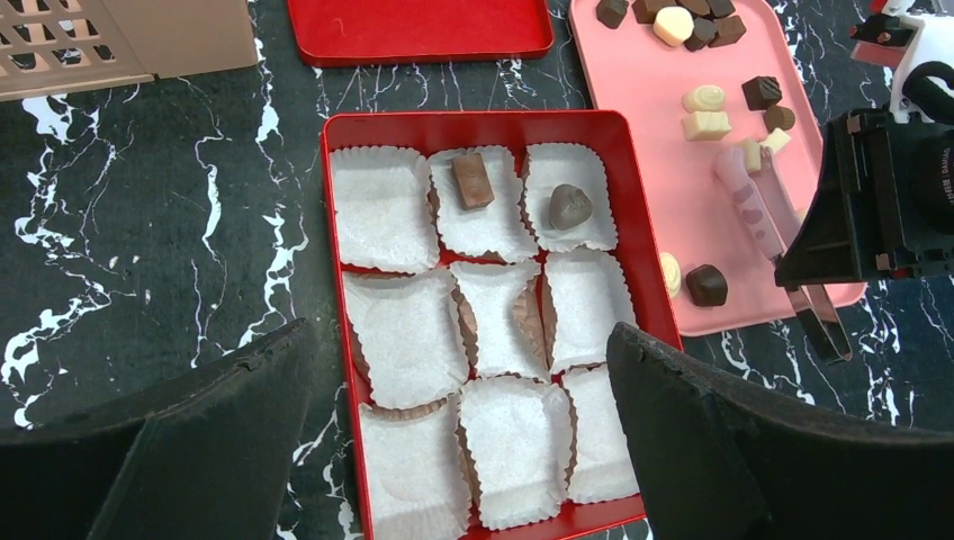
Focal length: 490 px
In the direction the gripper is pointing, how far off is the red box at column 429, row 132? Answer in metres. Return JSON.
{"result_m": 0.187}
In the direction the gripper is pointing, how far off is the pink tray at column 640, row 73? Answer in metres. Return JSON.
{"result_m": 0.315}
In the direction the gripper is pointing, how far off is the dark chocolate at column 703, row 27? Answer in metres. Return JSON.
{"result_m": 0.358}
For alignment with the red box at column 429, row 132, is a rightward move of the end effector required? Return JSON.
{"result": false}
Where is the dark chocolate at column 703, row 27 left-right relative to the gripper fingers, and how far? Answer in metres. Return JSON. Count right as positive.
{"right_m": 0.210}
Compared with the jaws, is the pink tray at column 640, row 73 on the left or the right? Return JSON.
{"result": "right"}
